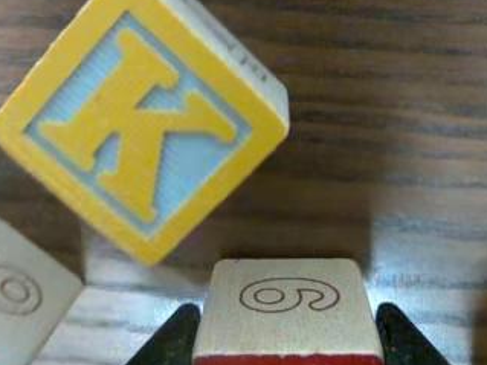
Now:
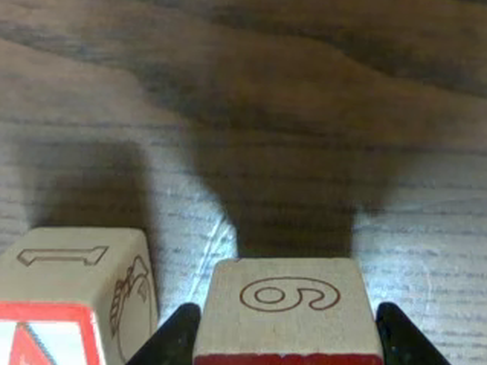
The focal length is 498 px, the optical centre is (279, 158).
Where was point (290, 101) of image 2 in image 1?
out of view
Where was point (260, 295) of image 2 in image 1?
moved
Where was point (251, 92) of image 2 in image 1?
out of view
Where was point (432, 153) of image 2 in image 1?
out of view
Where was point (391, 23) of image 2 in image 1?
out of view
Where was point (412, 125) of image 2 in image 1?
out of view
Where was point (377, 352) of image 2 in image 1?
on the gripper
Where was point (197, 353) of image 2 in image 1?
on the gripper
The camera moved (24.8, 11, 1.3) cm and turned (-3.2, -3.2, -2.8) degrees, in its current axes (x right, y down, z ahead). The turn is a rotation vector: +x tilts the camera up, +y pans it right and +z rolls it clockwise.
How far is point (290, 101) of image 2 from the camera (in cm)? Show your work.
Match in image 1: out of view, so can't triangulate
Estimated depth ≈ 10.5 cm
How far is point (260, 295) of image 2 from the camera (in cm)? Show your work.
Match in image 1: it moved, so can't triangulate
Estimated depth ≈ 8.7 cm
